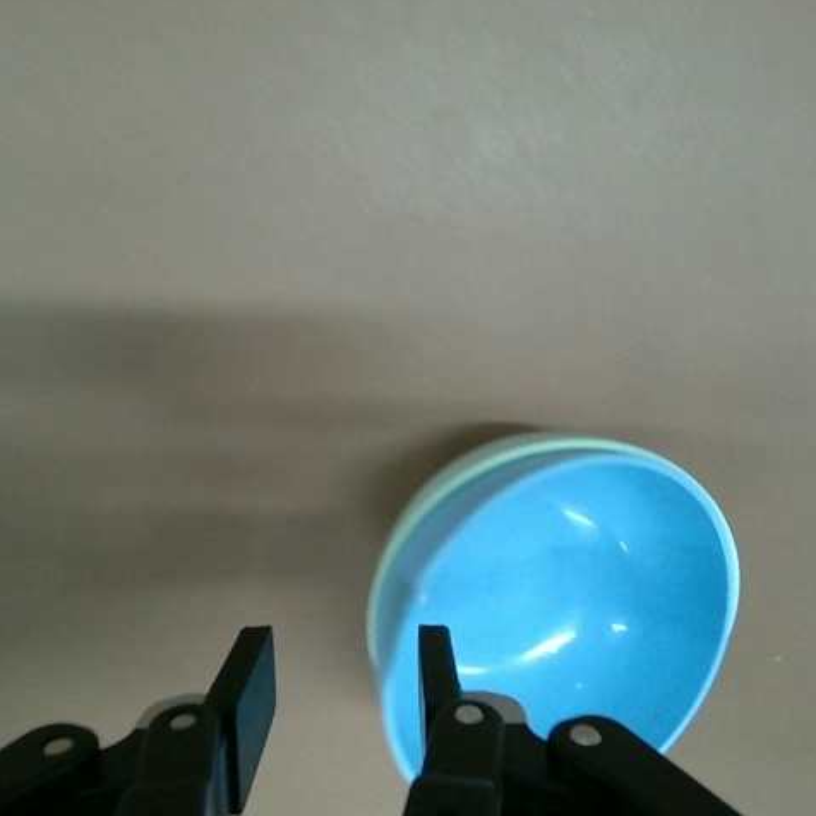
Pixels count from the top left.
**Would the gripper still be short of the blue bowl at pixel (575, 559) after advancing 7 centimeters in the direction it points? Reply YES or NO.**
YES

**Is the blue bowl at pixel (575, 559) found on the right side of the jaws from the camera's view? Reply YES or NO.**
YES

